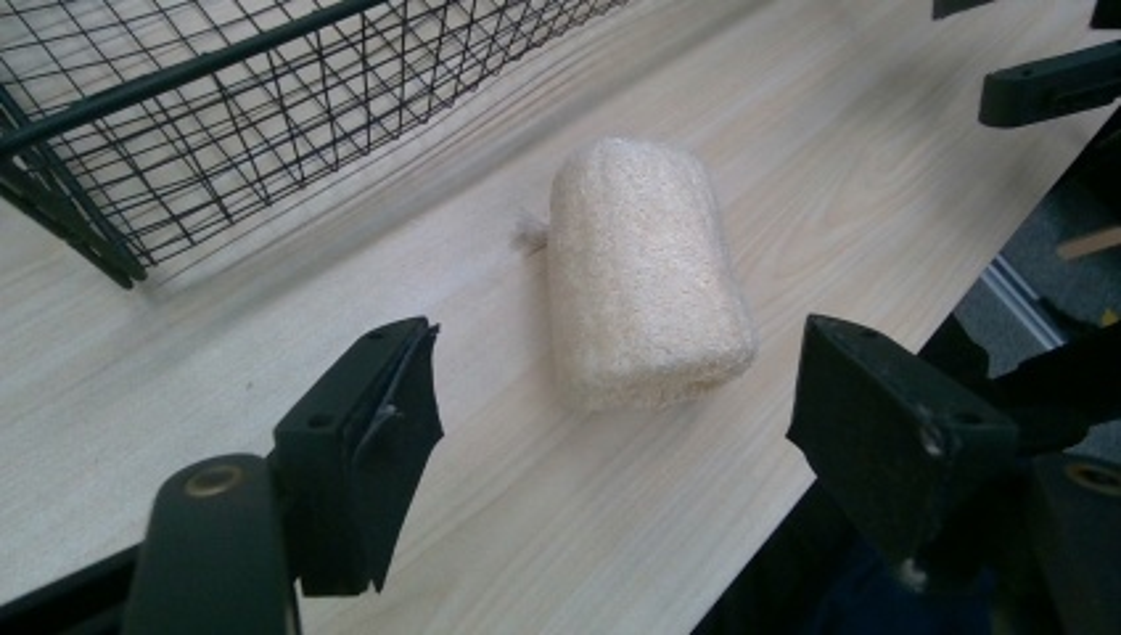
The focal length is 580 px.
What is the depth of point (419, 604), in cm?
18.1
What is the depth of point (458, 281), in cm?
21.5
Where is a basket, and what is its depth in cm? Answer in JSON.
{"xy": [189, 104], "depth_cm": 20.5}
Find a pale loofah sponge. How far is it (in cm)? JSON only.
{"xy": [651, 324], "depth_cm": 16.2}
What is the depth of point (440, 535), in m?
0.19
